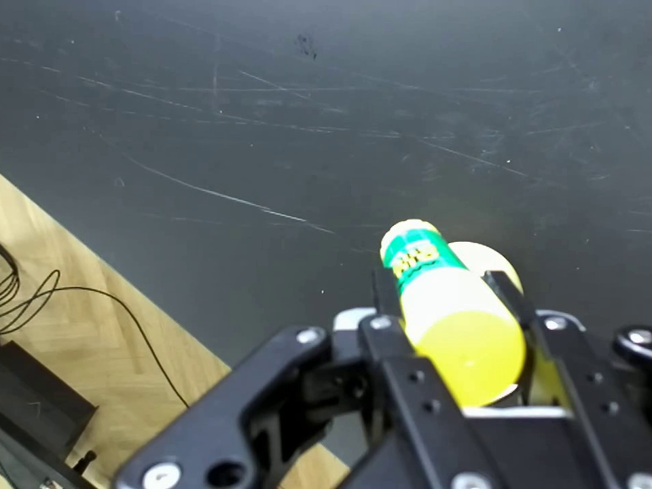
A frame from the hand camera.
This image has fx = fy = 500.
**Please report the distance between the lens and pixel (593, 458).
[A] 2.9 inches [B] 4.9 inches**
A

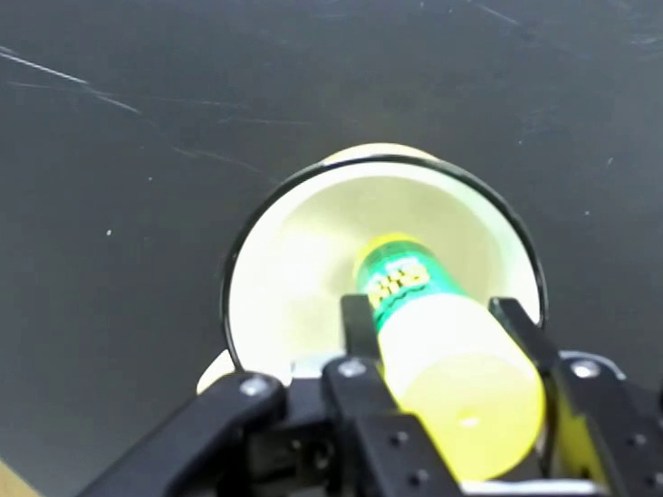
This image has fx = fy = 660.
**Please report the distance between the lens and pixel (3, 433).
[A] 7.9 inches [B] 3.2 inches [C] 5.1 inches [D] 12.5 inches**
D

